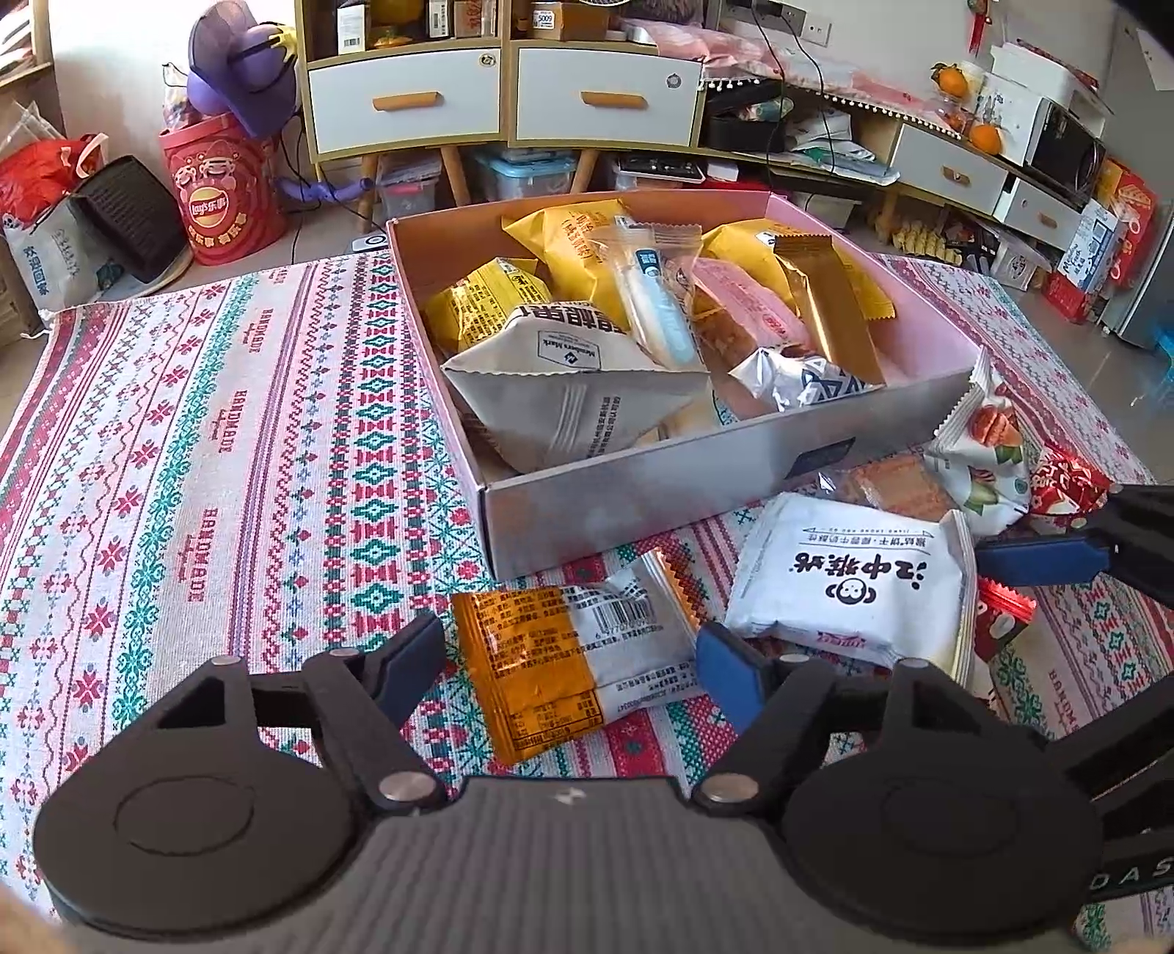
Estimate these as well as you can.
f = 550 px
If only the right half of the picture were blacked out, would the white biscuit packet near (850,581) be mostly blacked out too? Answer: Yes.
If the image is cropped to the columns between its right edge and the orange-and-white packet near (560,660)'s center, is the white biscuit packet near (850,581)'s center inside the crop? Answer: Yes.
